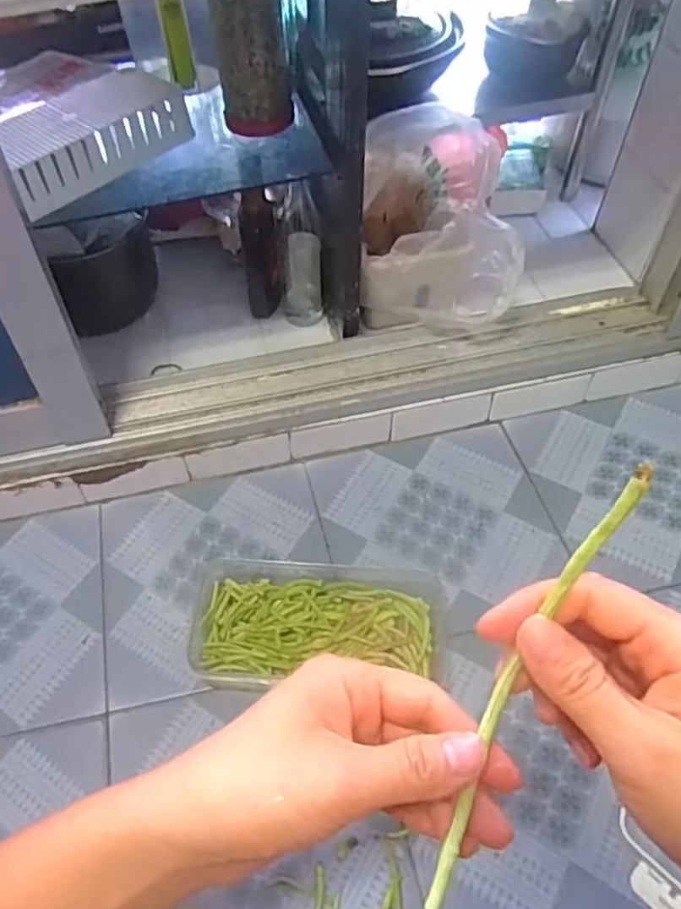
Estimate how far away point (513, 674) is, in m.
0.23
